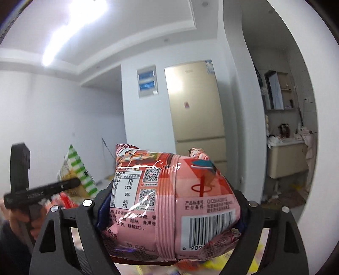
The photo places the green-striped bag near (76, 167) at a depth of 0.18 meters.
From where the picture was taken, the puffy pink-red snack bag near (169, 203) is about 0.07 meters away.
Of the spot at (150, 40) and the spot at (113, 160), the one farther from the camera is the spot at (113, 160).
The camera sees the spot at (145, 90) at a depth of 1.87 meters.
